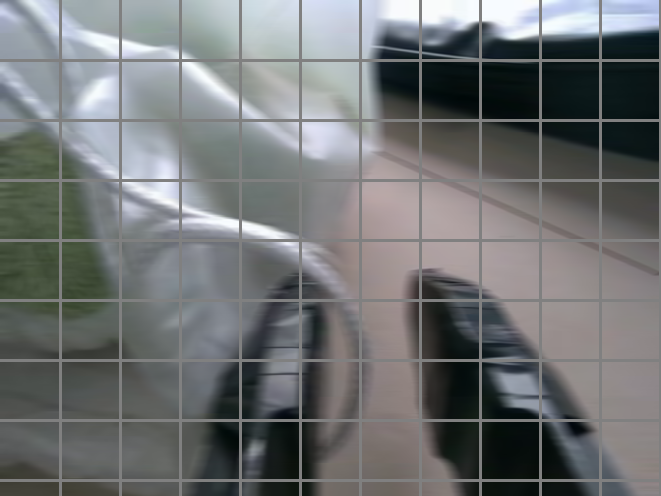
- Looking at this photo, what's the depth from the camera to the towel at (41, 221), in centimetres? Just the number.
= 8.0
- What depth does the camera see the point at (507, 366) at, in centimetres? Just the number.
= 6.1
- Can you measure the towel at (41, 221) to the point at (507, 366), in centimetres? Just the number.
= 8.9
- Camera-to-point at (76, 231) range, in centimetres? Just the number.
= 8.0
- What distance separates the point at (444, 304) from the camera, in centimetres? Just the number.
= 7.6
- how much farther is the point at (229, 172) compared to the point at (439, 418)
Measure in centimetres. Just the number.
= 3.0
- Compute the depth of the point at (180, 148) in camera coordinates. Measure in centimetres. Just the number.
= 9.2
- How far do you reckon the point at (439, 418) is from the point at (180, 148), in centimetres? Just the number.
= 7.7
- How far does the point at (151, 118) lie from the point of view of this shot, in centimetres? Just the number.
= 8.7
